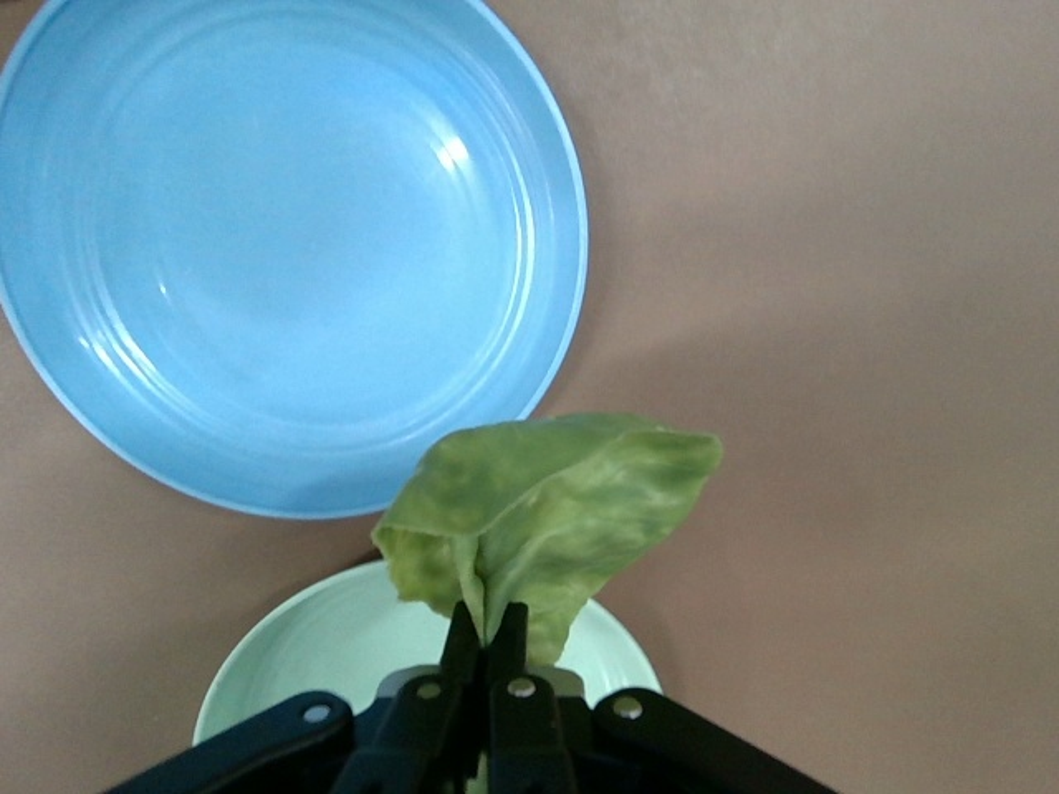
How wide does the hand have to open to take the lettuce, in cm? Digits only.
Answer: 6.8
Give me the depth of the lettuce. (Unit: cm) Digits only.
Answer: 15.3
